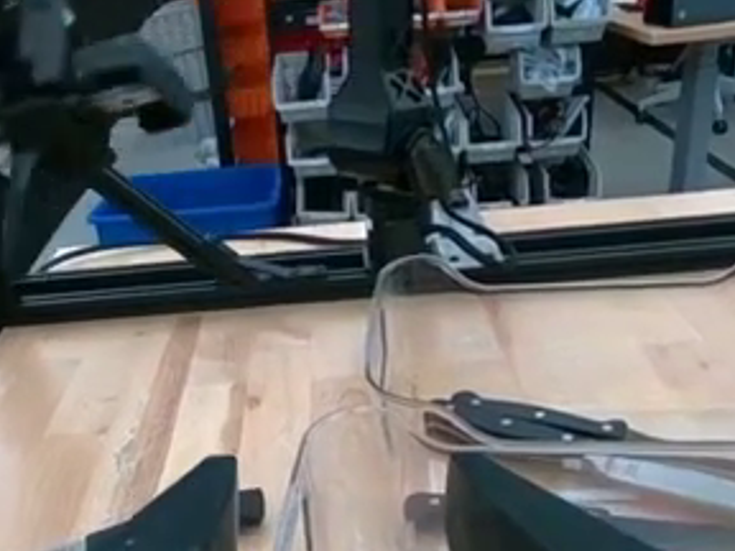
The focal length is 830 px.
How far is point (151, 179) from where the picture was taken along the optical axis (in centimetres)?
266.4

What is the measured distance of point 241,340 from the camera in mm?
664

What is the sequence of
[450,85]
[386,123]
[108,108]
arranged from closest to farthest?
[108,108] < [386,123] < [450,85]

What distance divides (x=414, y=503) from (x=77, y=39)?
311 millimetres

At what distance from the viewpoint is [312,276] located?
715mm

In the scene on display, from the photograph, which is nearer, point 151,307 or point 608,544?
point 608,544

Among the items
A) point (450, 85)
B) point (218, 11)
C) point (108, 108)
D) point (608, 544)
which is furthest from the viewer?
point (218, 11)

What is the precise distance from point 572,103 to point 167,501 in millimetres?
2476

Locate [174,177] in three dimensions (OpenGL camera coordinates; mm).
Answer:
(-634, 320, -2633)

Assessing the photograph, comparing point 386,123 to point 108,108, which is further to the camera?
point 386,123

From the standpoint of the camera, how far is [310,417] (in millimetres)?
558

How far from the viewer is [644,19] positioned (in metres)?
2.369

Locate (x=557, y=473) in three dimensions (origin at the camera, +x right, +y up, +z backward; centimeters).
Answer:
(10.7, -11.3, -47.2)

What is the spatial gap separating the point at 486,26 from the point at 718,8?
58.0 centimetres

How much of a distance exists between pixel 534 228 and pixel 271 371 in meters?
0.315

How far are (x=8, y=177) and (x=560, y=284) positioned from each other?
473mm

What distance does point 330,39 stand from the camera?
97.00 inches

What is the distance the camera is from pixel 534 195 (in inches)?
100.74

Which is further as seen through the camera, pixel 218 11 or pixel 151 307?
pixel 218 11

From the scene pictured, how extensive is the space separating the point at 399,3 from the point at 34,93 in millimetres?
323

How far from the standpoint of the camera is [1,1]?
374 millimetres

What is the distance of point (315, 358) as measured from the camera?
631 mm

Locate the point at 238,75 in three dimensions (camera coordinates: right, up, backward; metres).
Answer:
(-0.448, 0.681, -2.807)
